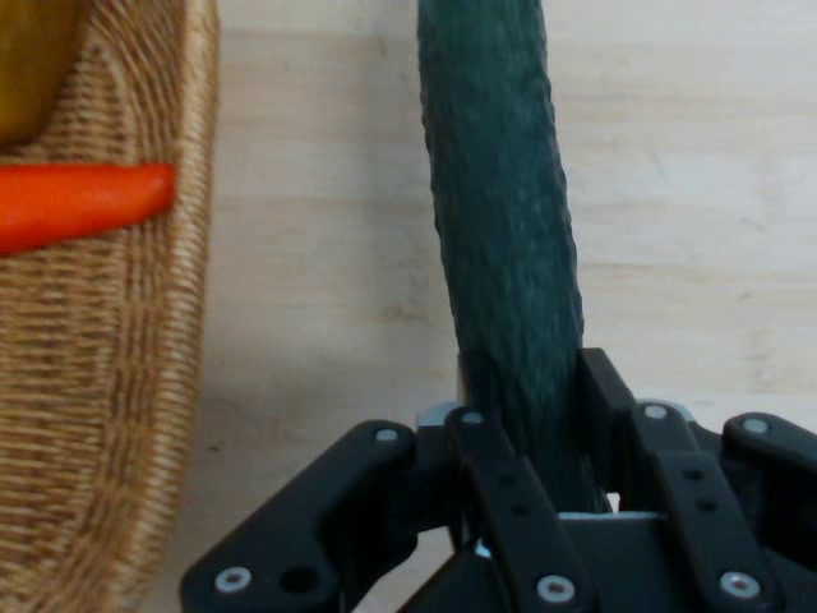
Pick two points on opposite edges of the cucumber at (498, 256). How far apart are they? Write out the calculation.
Physical span ≈ 3.4 cm
Edge pixels: (443, 264), (575, 246)
Span in the image = sqrt((575 - 443)^2 + (264 - 246)^2) = 133 px
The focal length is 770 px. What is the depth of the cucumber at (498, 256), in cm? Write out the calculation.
Depth = focal length * physical span / span in the image = 770 * 3.4 / 133 = 19.7 cm
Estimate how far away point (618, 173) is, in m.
0.309
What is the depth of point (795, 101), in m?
0.319
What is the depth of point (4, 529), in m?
0.262
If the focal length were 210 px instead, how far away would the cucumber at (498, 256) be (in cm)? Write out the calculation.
Depth = focal length * physical span / span in the image = 210 * 3.4 / 133 = 5.4 cm
